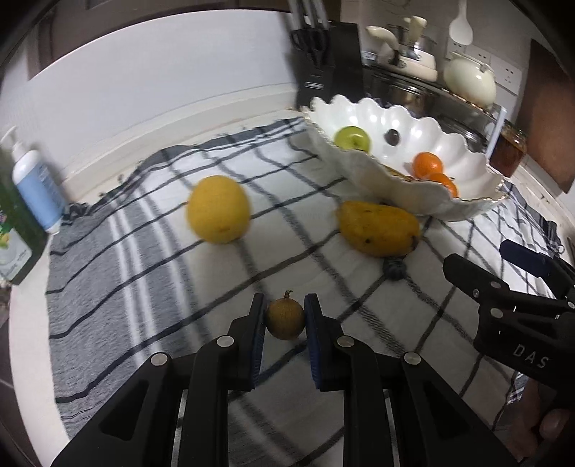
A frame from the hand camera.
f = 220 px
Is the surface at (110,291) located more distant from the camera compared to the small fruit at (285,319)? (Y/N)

Y

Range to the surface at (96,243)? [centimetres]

18.7 centimetres

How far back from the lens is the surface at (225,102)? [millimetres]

353 millimetres

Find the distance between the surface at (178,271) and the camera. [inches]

6.7 inches

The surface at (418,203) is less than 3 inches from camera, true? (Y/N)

N

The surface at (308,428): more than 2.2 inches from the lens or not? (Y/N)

Y

